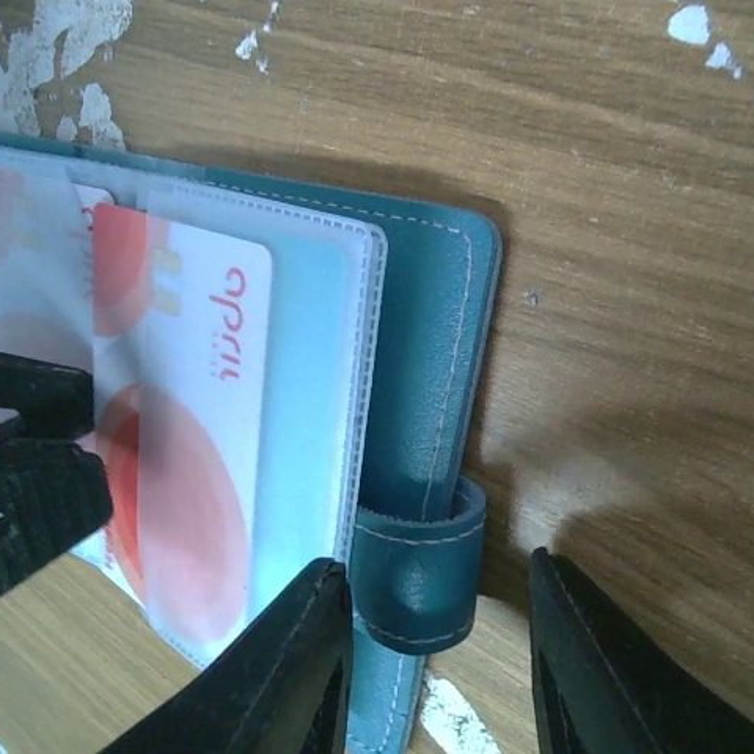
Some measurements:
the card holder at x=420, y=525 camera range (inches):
4
